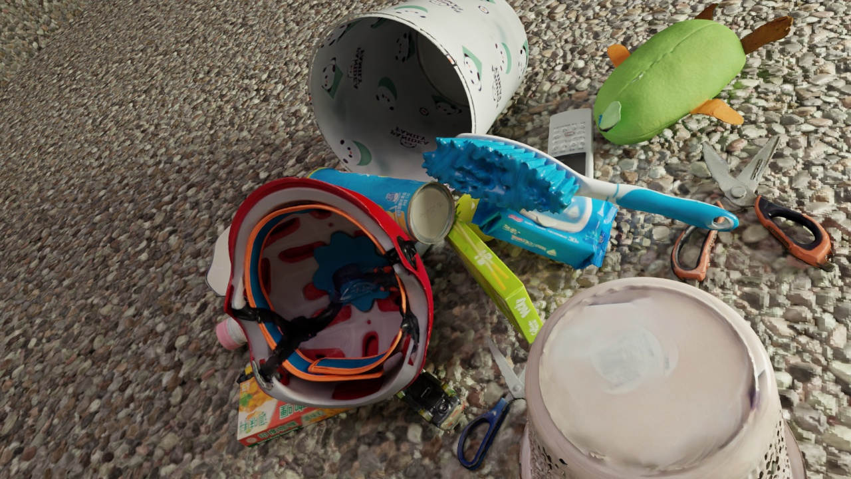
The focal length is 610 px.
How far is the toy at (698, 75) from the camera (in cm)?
75.7
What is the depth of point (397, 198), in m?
0.696
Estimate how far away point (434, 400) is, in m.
0.623
